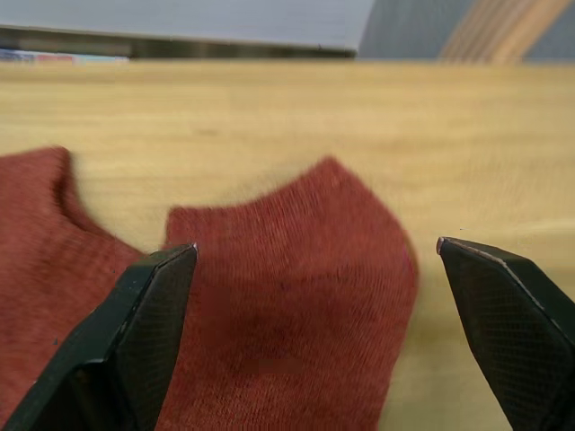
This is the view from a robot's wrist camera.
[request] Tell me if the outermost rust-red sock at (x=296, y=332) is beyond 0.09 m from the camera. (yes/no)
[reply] Yes
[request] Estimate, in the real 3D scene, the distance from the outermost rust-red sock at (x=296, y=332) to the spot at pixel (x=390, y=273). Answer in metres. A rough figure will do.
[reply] 0.05 m
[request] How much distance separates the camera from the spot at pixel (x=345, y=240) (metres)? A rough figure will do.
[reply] 0.16 m
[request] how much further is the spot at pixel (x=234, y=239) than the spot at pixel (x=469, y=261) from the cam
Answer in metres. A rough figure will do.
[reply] 0.06 m
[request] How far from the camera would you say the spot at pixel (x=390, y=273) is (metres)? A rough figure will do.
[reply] 0.15 m
